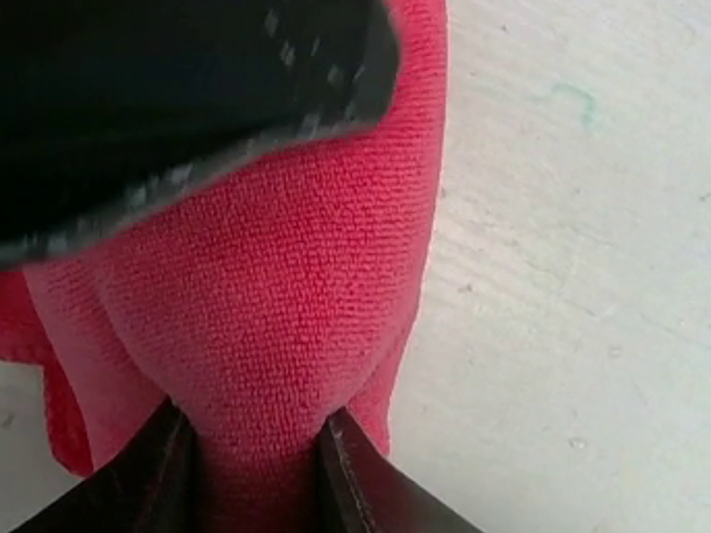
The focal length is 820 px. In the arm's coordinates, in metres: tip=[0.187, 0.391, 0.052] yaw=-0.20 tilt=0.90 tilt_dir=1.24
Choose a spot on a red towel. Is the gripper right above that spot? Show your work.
Red towel: at (258, 305)
Going straight down, the gripper lands at: (255, 415)
Gap right in the image ≈ -0.005 m
Gap up in the image ≈ 0.018 m
Image right, in the arm's axes = (cos(yaw), sin(yaw)) = (cos(-0.20), sin(-0.20)) = (0.980, -0.199)
Image up, in the arm's axes = (-sin(yaw), cos(yaw)) = (0.199, 0.980)
Move = gap right × image right + gap up × image up = -0.005 × (0.980, -0.199) + 0.018 × (0.199, 0.980) = (-0.001, 0.019) m
Target = tip + move = (0.187, 0.391) + (-0.001, 0.019) = (0.186, 0.410) m
Distance to move = √((-0.001)² + 0.019²) = 0.019 m
Lined up (within 0.02 m)? 0.019 < 0.02, so yes
